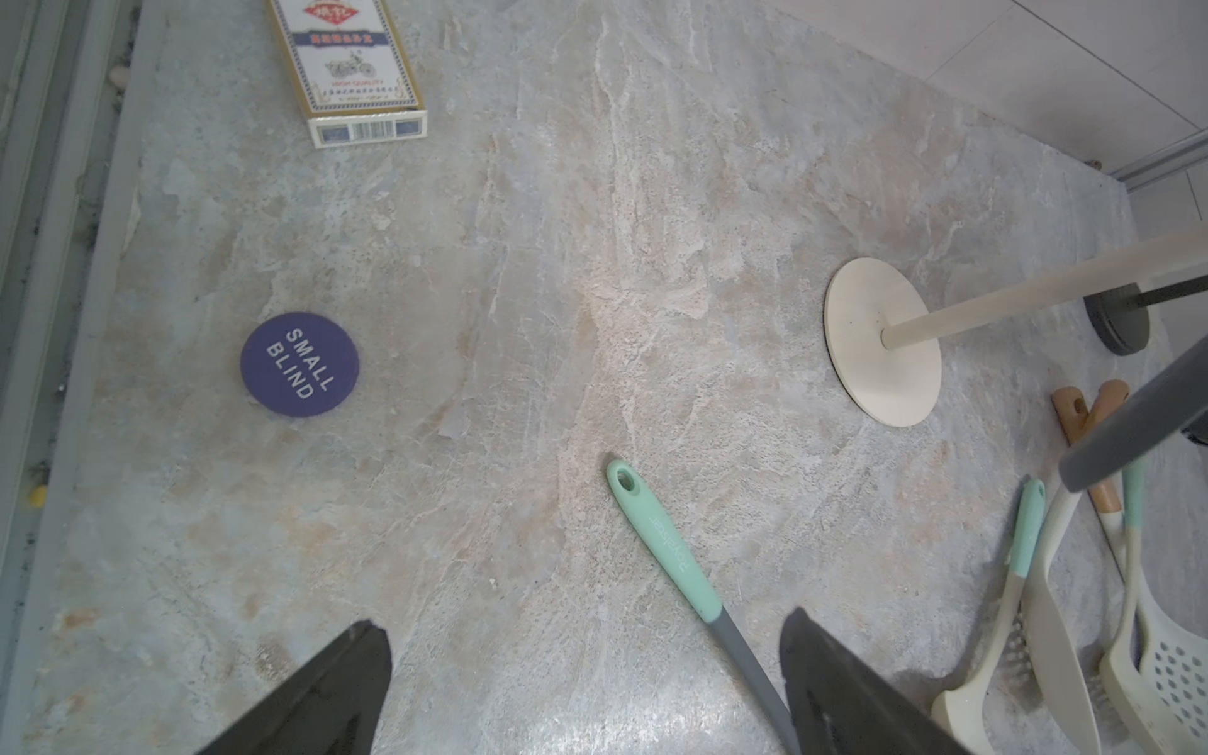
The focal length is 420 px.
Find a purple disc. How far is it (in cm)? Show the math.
Location: (299, 363)
Opposite edges: (299, 312), (299, 416)
Size in the image = 416 - 312 = 104 px
True size: about 4.7 cm
Distance from the camera = focal length * true size / size in the image = 420 * 4.7 / 104 = 19.0 cm
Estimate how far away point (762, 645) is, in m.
0.27
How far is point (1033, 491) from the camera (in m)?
0.39
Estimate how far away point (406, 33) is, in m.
0.25
